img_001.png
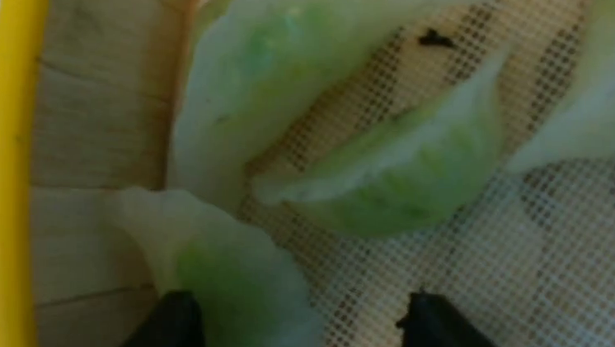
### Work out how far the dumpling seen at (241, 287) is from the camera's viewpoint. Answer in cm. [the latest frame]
I'd say 11.4 centimeters.

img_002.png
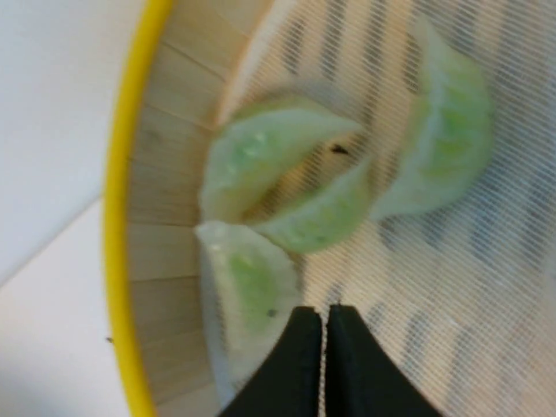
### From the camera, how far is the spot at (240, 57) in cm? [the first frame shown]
Looks like 11.6 centimeters.

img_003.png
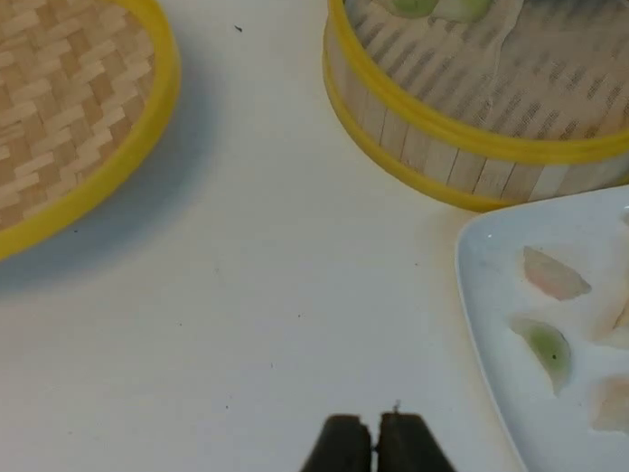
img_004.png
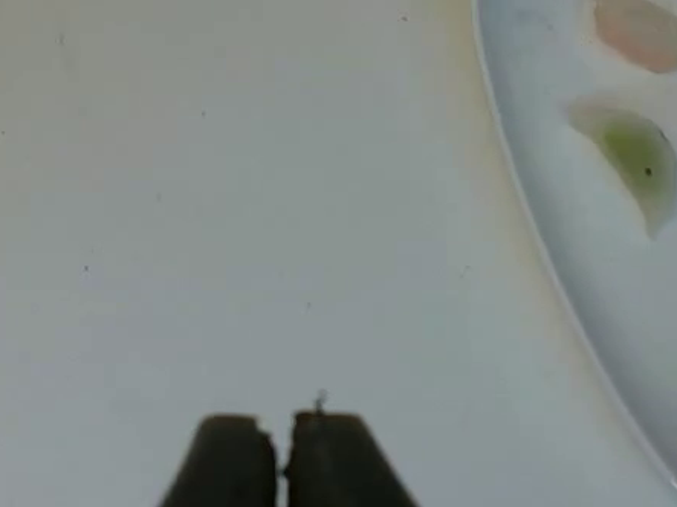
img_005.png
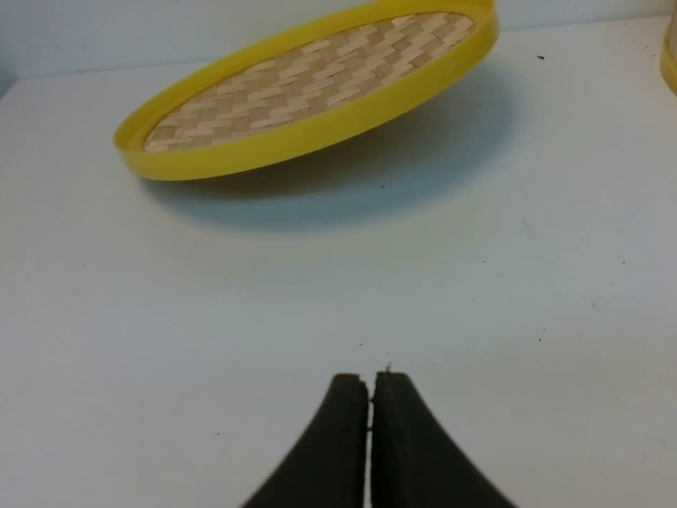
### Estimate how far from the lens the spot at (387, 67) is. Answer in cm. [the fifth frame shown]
About 45.0 centimeters from the camera.

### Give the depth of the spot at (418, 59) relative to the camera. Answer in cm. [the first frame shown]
It's 12.2 centimeters away.

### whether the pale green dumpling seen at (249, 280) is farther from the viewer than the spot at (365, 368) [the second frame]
yes

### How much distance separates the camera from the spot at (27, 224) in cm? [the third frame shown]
About 42.6 centimeters from the camera.

